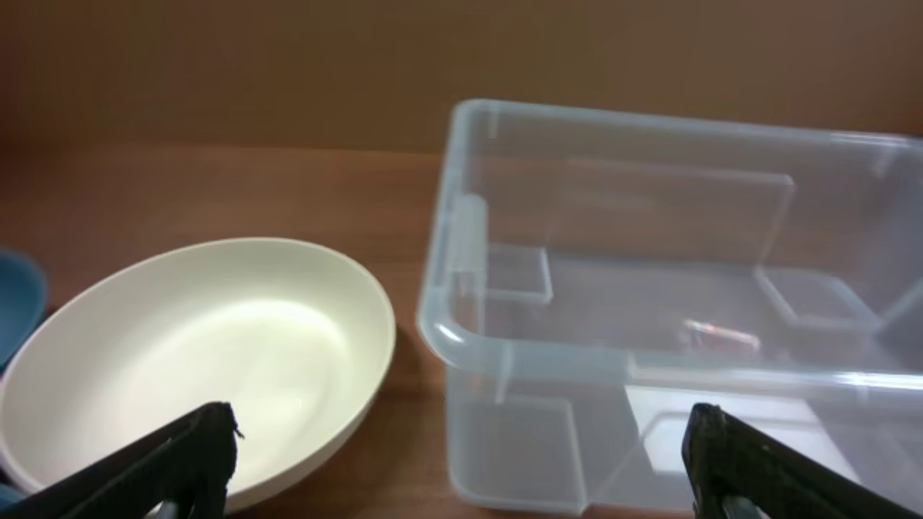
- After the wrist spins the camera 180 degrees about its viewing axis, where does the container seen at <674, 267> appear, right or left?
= left
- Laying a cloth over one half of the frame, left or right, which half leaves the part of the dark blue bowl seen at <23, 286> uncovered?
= right
